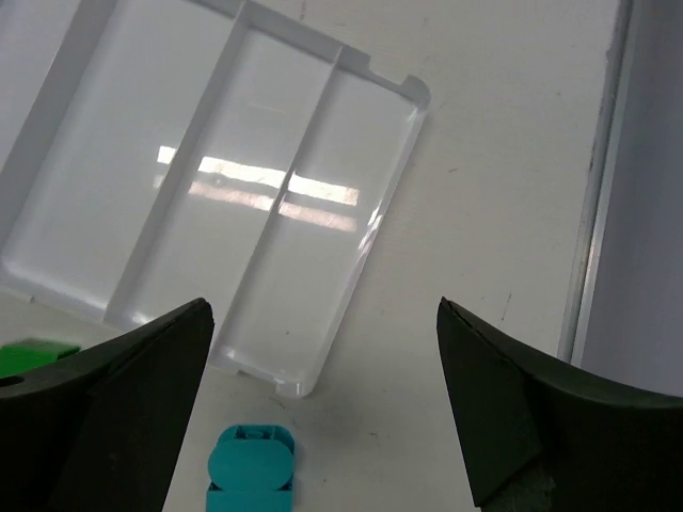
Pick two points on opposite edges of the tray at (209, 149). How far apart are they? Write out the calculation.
Physical size ≈ 27.1 cm
Edges: (33, 105), (372, 244)
Apparent size = sqrt((372 - 33)^2 + (244 - 105)^2) = 366 px
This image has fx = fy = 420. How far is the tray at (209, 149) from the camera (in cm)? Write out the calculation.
Depth = focal length * physical size / apparent size = 420 * 27.1 / 366 = 31.1 cm
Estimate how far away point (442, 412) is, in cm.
35.5
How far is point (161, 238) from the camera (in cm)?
33.3
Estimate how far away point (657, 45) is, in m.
0.392
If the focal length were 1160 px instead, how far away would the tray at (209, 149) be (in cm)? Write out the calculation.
Depth = focal length * physical size / apparent size = 1160 * 27.1 / 366 = 85.9 cm
